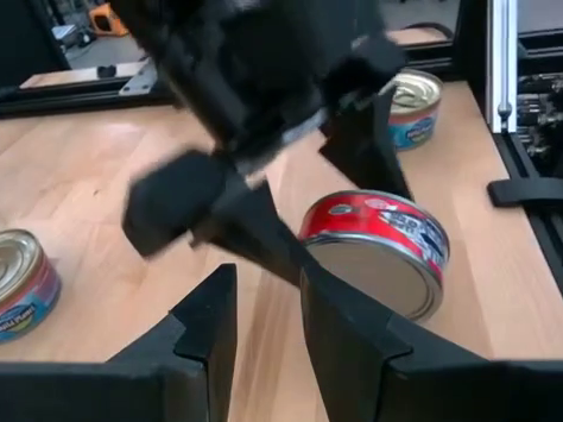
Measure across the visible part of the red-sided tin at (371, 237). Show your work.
Actual size ≈ 7.3 cm
Edge pixels: (315, 204), (442, 279)
Size in pixels = √((442 − 315)² + (279 − 204)²) = 147 px
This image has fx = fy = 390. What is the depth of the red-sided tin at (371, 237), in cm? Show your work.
Distance = focal length × actual size / size in pixels = 390 × 7.3 / 147 = 19.4 cm
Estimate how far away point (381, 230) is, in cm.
18.6
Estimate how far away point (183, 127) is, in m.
0.485
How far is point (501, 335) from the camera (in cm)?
21.8
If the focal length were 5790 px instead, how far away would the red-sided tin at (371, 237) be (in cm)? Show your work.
Distance = focal length × actual size / size in pixels = 5790 × 7.3 / 147 = 287.5 cm
